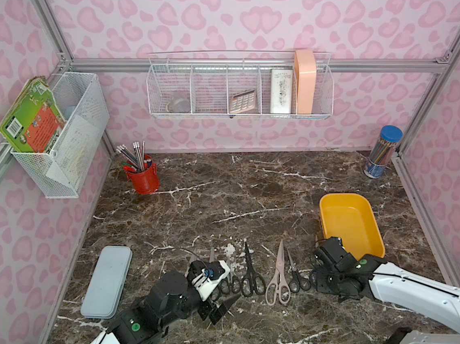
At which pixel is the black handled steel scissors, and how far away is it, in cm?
(213, 264), 65.4 cm
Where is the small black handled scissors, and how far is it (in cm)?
(229, 285), 89.0 cm
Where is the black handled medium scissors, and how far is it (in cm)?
(297, 282), 89.2 cm
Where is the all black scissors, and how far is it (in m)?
(253, 282), 0.892 m
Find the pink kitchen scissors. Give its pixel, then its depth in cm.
(278, 287), 87.4 cm
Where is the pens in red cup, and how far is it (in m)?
(137, 161), 1.068 m
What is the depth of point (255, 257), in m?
0.939
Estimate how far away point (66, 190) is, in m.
0.801
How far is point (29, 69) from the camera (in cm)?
81.5
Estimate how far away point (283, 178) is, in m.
1.142
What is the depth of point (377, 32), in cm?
92.1
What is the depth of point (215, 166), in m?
1.188
